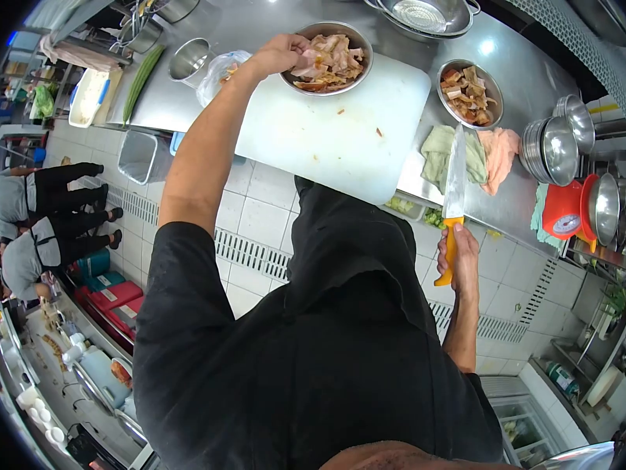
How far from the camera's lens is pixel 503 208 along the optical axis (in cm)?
45.9

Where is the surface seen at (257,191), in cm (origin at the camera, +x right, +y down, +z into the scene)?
(-34.2, -26.7, 144.8)

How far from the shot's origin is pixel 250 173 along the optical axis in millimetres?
1416

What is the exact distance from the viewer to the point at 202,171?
0.268 metres

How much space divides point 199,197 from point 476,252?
440 millimetres

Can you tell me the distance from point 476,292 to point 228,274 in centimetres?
154.1

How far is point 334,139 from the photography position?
1.583 ft

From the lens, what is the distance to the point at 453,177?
38.4 centimetres

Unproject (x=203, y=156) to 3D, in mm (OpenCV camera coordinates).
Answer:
(-137, -96, 266)

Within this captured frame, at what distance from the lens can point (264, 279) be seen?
5.013 feet

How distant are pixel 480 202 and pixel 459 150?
0.607ft

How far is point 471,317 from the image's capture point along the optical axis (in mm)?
343

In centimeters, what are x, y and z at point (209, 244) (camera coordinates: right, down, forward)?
(-11.6, 1.1, 25.1)

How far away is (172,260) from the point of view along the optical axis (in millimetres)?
208

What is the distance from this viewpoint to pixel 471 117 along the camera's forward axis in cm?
40.6
